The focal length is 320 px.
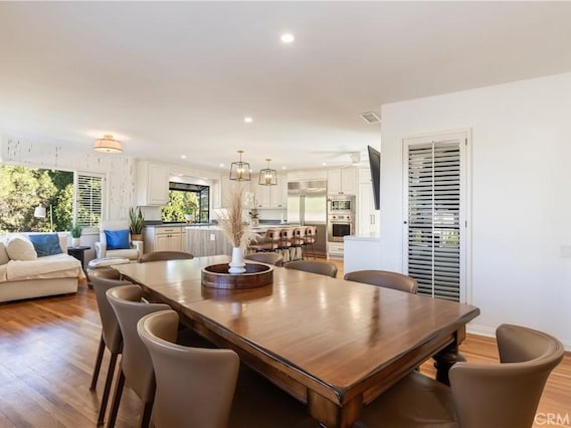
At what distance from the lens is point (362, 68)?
2.79 metres

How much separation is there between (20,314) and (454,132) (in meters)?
5.33

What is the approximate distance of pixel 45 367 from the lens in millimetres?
2474

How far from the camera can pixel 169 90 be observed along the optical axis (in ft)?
10.6

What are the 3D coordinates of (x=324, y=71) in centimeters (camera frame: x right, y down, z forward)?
(34, -126, 284)

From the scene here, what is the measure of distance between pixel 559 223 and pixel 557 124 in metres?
0.92

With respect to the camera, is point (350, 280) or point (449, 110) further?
point (449, 110)

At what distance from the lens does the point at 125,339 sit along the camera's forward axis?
154 centimetres

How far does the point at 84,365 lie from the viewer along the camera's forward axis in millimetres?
2517

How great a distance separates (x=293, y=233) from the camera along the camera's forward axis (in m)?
6.94

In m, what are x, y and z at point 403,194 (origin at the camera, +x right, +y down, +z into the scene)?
(1.35, -0.22, 3.68)

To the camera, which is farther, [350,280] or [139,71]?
[139,71]

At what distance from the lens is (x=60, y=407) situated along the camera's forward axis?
198cm

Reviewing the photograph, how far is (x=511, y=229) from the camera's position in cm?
316

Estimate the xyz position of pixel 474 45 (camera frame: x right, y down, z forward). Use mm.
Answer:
(1421, -1263, 2415)

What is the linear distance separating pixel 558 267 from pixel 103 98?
4.84 m

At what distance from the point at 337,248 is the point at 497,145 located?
5.17 m

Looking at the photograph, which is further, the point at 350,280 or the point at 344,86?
the point at 344,86

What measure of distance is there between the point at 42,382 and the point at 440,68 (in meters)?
3.99

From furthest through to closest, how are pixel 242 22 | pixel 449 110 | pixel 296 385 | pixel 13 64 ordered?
pixel 449 110, pixel 13 64, pixel 242 22, pixel 296 385

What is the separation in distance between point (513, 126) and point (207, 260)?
3.23m

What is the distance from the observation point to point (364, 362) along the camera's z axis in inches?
38.9

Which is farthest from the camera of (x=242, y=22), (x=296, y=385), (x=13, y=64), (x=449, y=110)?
(x=449, y=110)
